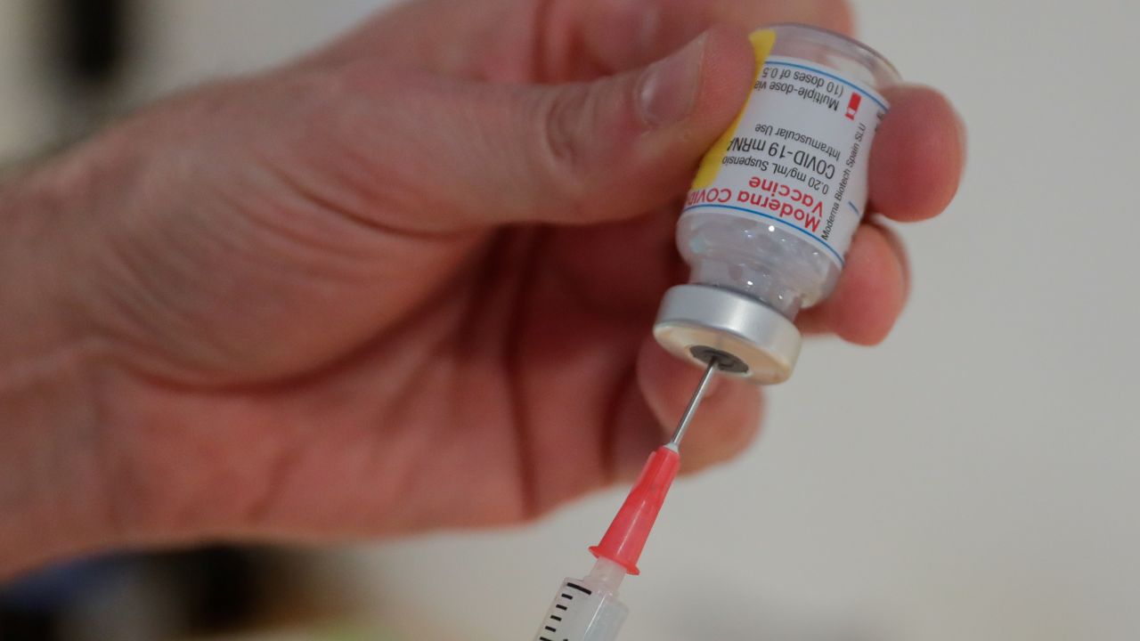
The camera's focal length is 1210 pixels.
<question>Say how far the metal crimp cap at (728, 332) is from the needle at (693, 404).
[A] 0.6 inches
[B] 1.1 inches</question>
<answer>A</answer>
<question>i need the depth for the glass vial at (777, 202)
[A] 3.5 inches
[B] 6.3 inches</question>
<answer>B</answer>
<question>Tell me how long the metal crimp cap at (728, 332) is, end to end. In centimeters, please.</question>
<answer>2.0 centimeters.</answer>
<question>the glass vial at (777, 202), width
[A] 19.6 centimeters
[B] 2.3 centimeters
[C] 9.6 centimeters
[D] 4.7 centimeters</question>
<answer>B</answer>
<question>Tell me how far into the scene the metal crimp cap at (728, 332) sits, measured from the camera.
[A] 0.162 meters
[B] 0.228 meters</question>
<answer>A</answer>
